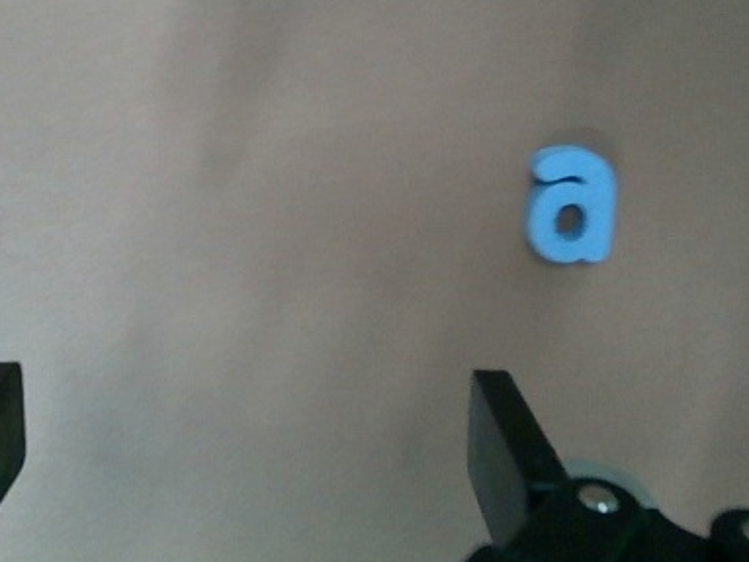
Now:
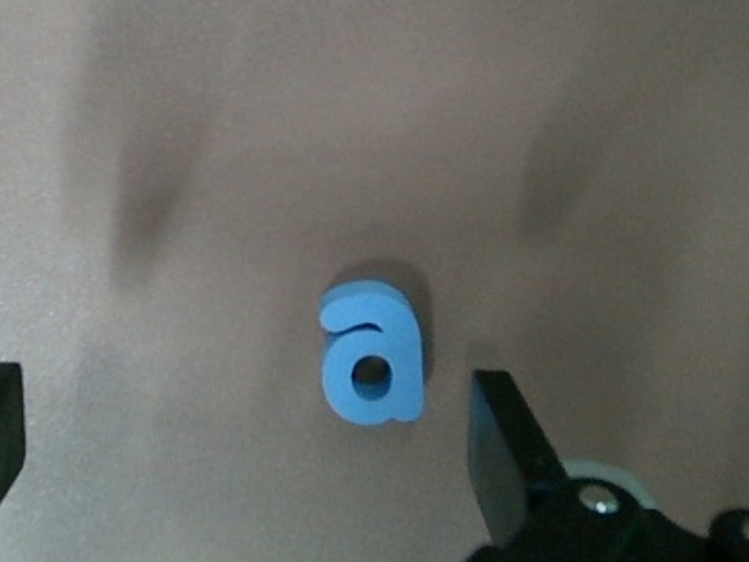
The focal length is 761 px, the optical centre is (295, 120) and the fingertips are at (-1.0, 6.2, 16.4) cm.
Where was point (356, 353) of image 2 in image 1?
[561, 201]
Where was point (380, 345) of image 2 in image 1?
[581, 195]
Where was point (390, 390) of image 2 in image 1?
[585, 234]
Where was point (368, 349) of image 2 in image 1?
[571, 198]
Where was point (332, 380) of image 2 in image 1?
[540, 222]
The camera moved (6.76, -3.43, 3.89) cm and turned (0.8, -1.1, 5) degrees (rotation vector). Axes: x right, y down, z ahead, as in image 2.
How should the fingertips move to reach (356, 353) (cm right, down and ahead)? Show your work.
Same point in image 1: (561, 201)
Lens distortion: small
Without the rotation = (561, 201) rotated by (-0.8, 1.1, -5) degrees = (584, 188)
Disparity in x = 584 - 356 = 228 px
Pixels from centre = 584 - 295 = 289 px
Depth = (focal length × move right - pixels from centre × move ahead) / disparity = (761 × 6.76 - 289 × 3.89) / 228 = (5144.36 - 1124.21) / 228 = 4020.15 / 228 = 17.6 cm
Right of the camera = (x - centre x) × depth / focal length = (356 - 295) × 17.6 / 761 = 1.4 cm
Down from the camera = (y - centre y) × depth / focal length = (353 - 120) × 17.6 / 761 = 5.4 cm
Offset = (right, down, depth) - fingertips = (1.4, 5.4, 17.6) - (-1.0, 6.2, 16.4) = (2.4, -0.8, 1.2) cm
Between the fingers? maybe
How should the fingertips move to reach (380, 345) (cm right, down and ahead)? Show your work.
Same point in image 1: (581, 195)
Lens distortion: small
Without the rotation = (581, 195) rotated by (-0.8, 1.1, -5) degrees = (604, 180)
Disparity in x = 604 - 380 = 224 px
Pixels from centre = 604 - 295 = 309 px
Depth = (focal length × move right - pixels from centre × move ahead) / disparity = (761 × 6.76 - 309 × 3.89) / 224 = (5144.36 - 1202.01) / 224 = 3942.35 / 224 = 17.6 cm
Right of the camera = (x - centre x) × depth / focal length = (380 - 295) × 17.6 / 761 = 2.0 cm
Down from the camera = (y - centre y) × depth / focal length = (345 - 120) × 17.6 / 761 = 5.2 cm
Offset = (right, down, depth) - fingertips = (2.0, 5.2, 17.6) - (-1.0, 6.2, 16.4) = (3.0, -1.0, 1.2) cm
Between the fingers? maybe
